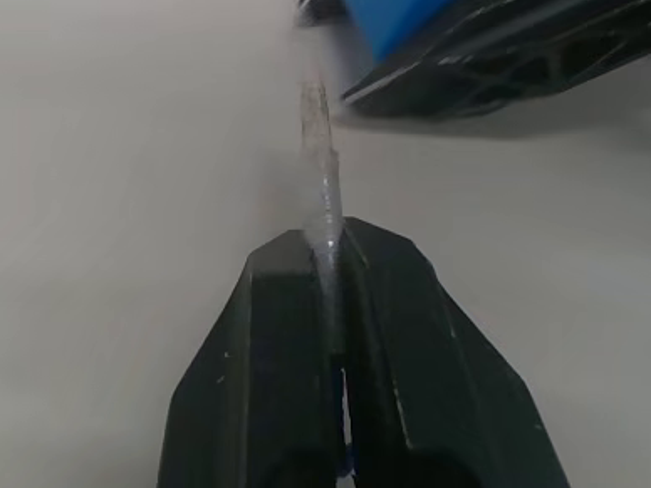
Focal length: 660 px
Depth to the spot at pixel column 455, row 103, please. Maybe 13.5 cm.
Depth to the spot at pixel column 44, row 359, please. Maybe 10.4 cm.
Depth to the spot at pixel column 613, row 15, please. Maybe 12.2 cm.
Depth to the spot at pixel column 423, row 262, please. Maybe 8.0 cm.
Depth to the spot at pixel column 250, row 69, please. Maybe 14.2 cm.
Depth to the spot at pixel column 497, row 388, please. Maybe 6.7 cm.
